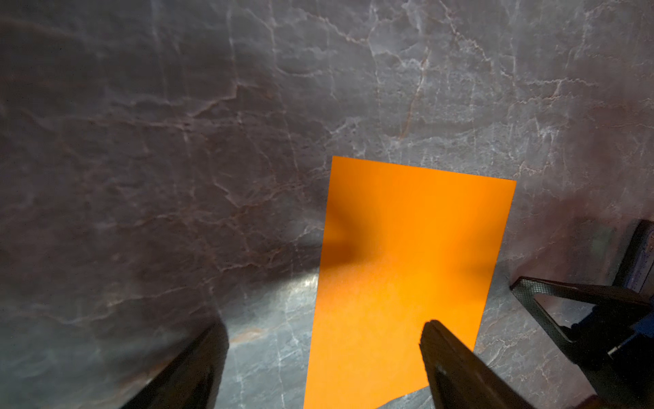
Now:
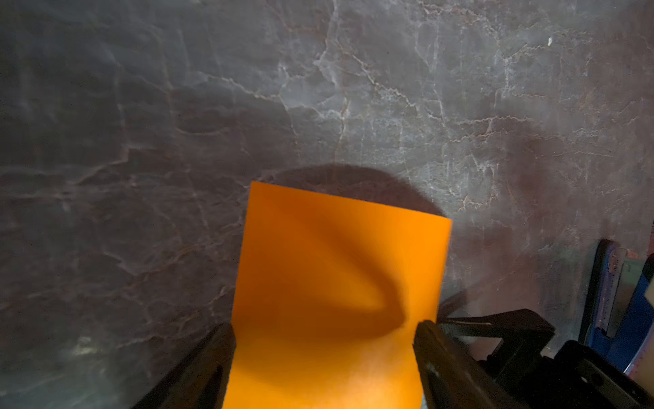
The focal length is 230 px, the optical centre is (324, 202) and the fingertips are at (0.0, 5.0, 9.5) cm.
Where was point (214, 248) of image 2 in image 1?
[301, 189]
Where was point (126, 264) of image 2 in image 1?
[232, 196]
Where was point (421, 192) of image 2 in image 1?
[483, 153]
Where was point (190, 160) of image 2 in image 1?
[287, 101]
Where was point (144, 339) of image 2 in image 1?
[242, 266]
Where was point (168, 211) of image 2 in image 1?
[267, 150]
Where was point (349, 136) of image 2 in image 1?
[426, 88]
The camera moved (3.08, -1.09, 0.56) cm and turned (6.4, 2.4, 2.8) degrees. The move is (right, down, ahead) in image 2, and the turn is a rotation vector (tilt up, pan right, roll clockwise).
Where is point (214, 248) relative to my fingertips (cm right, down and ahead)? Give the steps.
In image 1: (301, 189)
Lens distortion: small
Without the rotation = (301, 189) rotated by (-6.4, -2.4, -2.8) degrees = (291, 216)
Shift in x = 291 - 214 = 77 px
Pixels from centre = 291 - 324 = -33 px
Depth = (focal length × move right - pixels from centre × move ahead) / shift = (230 × 3.08 - (-33) × 0.56) / 77 = (708.4 - (-18.48)) / 77 = 726.88 / 77 = 9.4 cm
Right of the camera = (x - centre x) × depth / focal length = (214 - 324) × 9.4 / 230 = -4.5 cm
Down from the camera = (y - centre y) × depth / focal length = (248 - 202) × 9.4 / 230 = 1.9 cm
Offset = (right, down, depth) - fingertips = (-4.5, 1.9, 9.4) - (0.0, 5.0, 9.5) = (-4.5, -3.1, -0.1) cm
Would closing now pinch that exact spot? no
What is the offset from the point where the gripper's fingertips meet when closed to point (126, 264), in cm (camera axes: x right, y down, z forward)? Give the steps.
In image 1: (232, 196)
Lens distortion: small
Without the rotation = (232, 196) rotated by (-6.4, -2.4, -2.8) degrees = (221, 227)
Shift in x = 221 - 126 = 95 px
Pixels from centre = 221 - 324 = -103 px
Depth = (focal length × move right - pixels from centre × move ahead) / shift = (230 × 3.08 - (-103) × 0.56) / 95 = (708.4 - (-57.68)) / 95 = 766.08 / 95 = 8.1 cm
Right of the camera = (x - centre x) × depth / focal length = (126 - 324) × 8.1 / 230 = -7.0 cm
Down from the camera = (y - centre y) × depth / focal length = (264 - 202) × 8.1 / 230 = 2.2 cm
Offset = (right, down, depth) - fingertips = (-7.0, 2.2, 8.1) - (0.0, 5.0, 9.5) = (-7.0, -2.8, -1.4) cm
Would closing now pinch that exact spot? no
